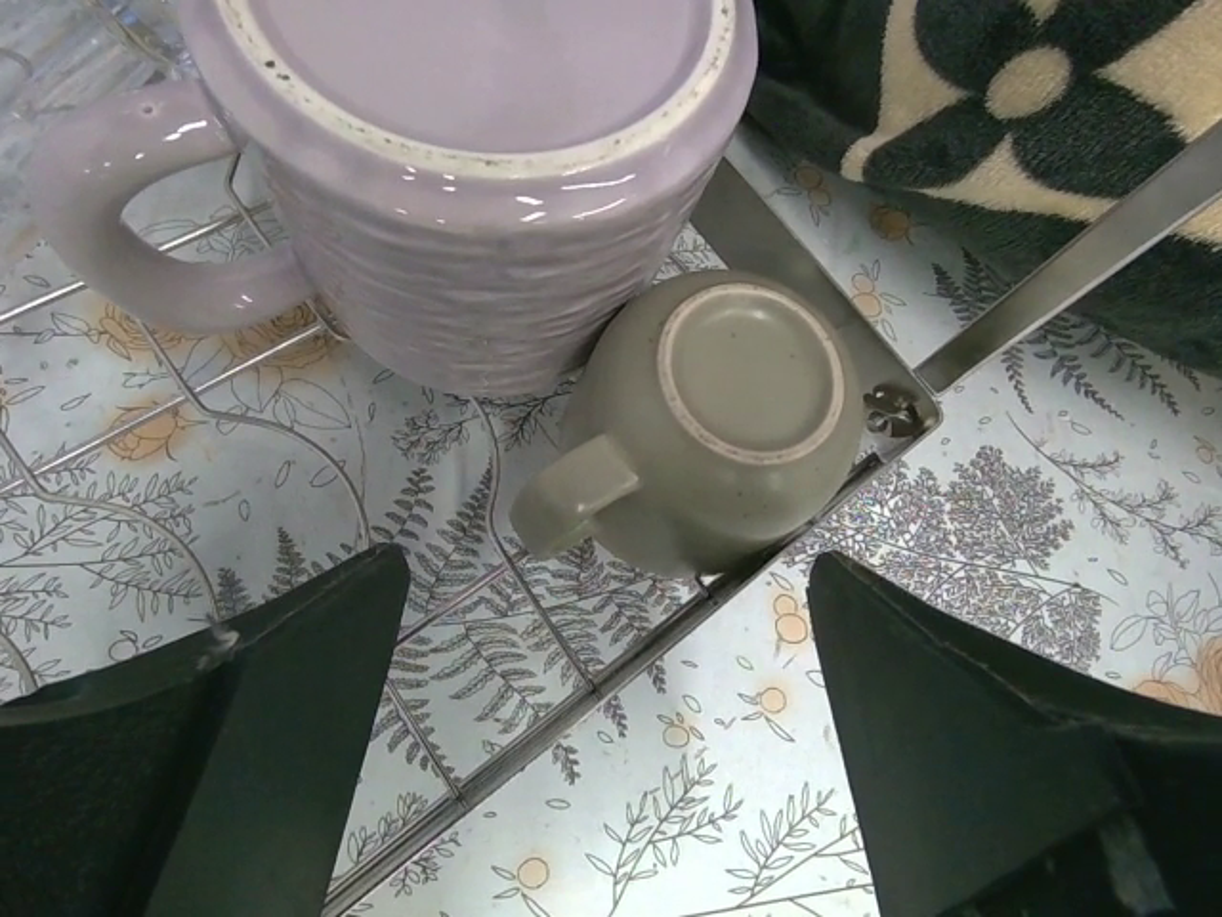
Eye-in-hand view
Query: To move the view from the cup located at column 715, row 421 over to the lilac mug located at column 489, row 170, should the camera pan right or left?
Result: Left.
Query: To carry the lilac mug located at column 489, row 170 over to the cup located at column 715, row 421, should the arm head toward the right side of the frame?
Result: Yes.
